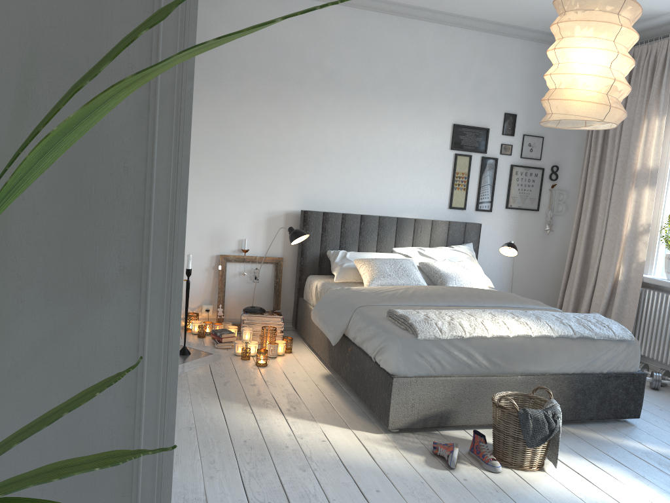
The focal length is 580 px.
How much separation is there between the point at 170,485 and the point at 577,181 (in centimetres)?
548

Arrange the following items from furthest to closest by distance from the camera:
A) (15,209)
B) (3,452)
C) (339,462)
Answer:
(339,462)
(15,209)
(3,452)

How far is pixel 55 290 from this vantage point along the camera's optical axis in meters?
1.01

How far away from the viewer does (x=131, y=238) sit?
3.38 ft

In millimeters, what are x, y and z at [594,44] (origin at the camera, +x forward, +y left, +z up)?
(2210, -988, 829)

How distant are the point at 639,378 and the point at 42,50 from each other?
3.54 meters

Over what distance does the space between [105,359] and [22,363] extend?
13 centimetres

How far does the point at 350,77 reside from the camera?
16.1 ft

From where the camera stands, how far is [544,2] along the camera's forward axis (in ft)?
14.9

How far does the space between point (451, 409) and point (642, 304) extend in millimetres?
2623

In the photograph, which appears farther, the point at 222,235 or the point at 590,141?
the point at 590,141

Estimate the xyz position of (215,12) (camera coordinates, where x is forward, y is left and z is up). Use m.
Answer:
(4.52, 0.93, 1.94)

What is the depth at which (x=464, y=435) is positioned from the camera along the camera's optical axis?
3097mm

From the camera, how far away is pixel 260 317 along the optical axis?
450 cm

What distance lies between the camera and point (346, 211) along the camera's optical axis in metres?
5.07

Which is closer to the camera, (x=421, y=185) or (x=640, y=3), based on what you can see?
(x=640, y=3)

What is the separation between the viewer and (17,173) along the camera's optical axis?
24.4 inches

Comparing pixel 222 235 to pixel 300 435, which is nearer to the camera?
pixel 300 435

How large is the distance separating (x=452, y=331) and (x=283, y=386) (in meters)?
1.17

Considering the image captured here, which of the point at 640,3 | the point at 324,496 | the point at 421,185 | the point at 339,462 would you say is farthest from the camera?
the point at 421,185

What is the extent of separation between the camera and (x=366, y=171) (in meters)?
5.06

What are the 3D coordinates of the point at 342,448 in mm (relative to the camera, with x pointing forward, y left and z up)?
(2823, -37, -905)

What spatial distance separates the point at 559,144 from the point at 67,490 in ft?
18.0
